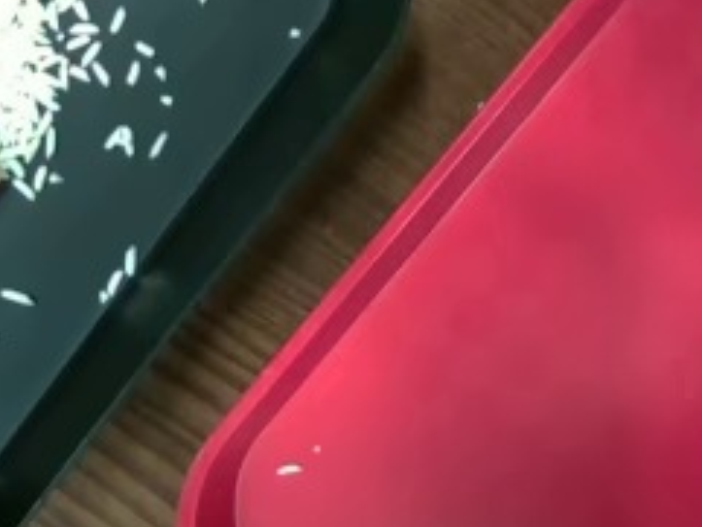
is the point at (x=272, y=237) closer than 100 mm to the camera
Write 1 for yes and 0 for no.
0

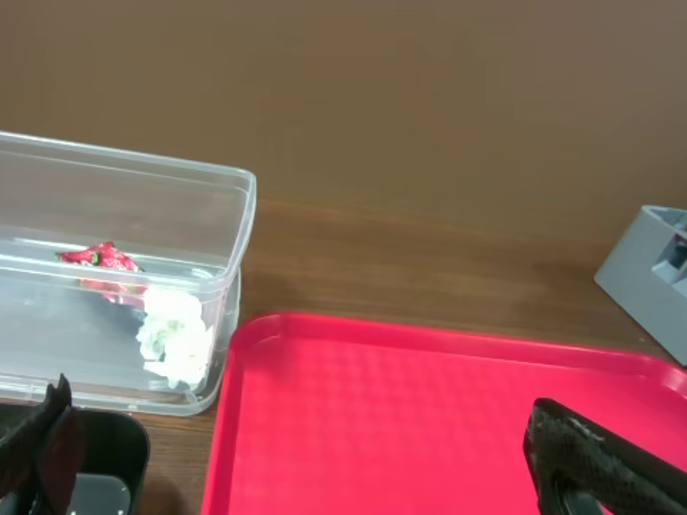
is the point at (x=248, y=258) closer than 270 mm to the camera
Write 1 for yes and 0 for no.
0

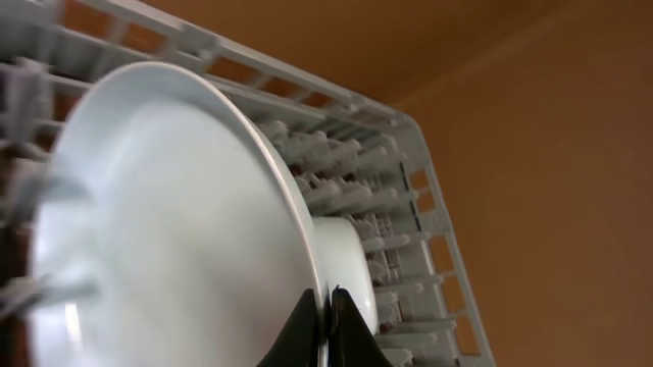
is the point at (x=629, y=297) closer than 900 mm to the camera
Write 1 for yes and 0 for no.
1

